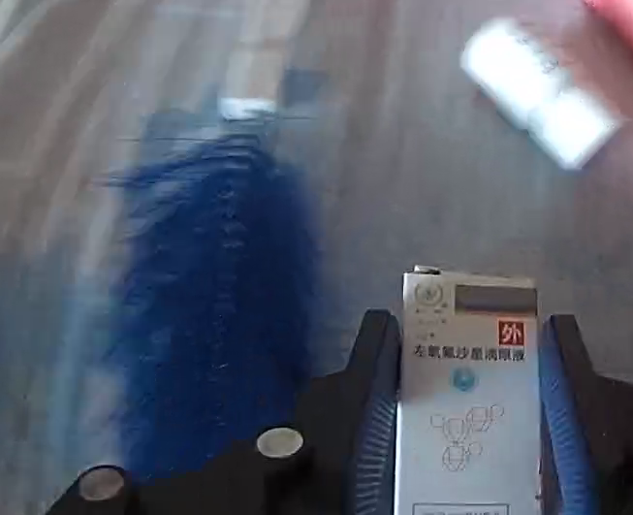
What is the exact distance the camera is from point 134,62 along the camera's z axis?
0.200 metres

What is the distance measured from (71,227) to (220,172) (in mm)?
50

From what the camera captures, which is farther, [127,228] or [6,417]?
[127,228]

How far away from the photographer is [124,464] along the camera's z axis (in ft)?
0.469

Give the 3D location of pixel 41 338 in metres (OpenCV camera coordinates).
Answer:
(-0.080, 0.025, 0.157)

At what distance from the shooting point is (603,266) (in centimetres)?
16.0

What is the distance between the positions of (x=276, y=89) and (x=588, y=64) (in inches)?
4.49

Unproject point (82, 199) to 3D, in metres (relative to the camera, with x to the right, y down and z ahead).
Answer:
(-0.074, -0.016, 0.176)

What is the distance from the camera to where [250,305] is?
0.159 meters

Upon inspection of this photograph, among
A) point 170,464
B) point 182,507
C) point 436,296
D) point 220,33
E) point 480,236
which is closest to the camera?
point 182,507

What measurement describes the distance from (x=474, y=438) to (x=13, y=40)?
216mm

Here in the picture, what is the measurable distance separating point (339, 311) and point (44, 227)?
0.095 meters

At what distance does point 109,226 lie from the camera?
0.172 metres

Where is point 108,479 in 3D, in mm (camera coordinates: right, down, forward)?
(-31, 32, 79)

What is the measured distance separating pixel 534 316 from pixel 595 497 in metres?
0.051

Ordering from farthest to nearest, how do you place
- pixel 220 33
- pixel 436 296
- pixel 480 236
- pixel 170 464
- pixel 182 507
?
pixel 220 33, pixel 480 236, pixel 170 464, pixel 436 296, pixel 182 507

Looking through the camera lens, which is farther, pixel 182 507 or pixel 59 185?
pixel 59 185

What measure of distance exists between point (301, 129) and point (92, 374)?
0.318 feet

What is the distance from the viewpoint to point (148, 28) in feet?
0.680

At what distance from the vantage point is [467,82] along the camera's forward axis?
19.1cm

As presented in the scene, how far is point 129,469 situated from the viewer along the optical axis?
14.2 cm

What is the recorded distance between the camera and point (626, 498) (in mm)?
69

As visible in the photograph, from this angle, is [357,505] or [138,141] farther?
[138,141]
